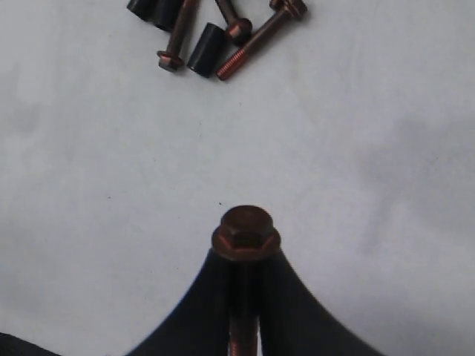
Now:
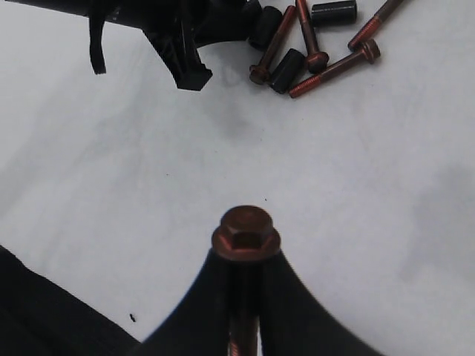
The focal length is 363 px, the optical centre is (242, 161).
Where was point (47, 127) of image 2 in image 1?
out of view
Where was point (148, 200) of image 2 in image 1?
[89, 229]
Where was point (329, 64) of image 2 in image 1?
[253, 31]
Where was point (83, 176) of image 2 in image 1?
[12, 218]
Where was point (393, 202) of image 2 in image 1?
[355, 176]
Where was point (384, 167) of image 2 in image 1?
[337, 138]
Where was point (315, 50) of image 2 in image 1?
[234, 18]
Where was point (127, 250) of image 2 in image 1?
[79, 290]
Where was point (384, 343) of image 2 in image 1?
[376, 334]
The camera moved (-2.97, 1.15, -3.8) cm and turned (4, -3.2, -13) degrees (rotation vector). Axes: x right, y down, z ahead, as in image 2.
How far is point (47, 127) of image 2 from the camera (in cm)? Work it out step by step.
Same point in image 1: out of view, so can't triangulate
Depth by eye: about 38.3 cm
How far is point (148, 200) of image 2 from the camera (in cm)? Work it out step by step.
Same point in image 1: (89, 229)
Lens distortion: small
With the camera's turn undone = (89, 229) rotated by (-4, 3.2, 13) degrees = (97, 220)
Disparity in x = 97 - 148 = -51 px
Pixels from centre = 97 - 242 = -145 px
Depth = (focal length * move right - pixels from centre * move ahead) / disparity = (363 * (-2.97) - (-145) * (-3.8)) / (-51) = (-1078.11 - 551) / (-51) = -1629.11 / (-51) = 31.9 cm
